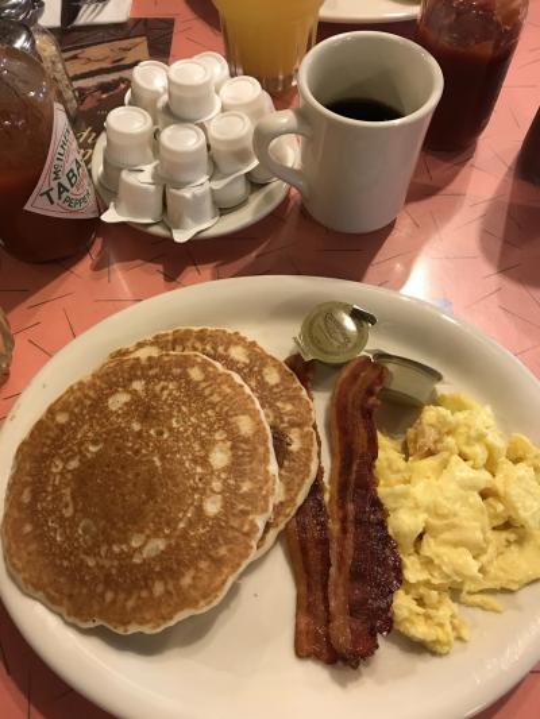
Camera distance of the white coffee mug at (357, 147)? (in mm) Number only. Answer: 534
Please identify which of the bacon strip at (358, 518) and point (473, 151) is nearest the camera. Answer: bacon strip at (358, 518)
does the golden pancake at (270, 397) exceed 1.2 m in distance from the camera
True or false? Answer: False
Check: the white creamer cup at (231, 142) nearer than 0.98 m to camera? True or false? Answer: True
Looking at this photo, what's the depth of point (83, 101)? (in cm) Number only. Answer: 67
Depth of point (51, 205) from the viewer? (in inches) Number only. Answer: 22
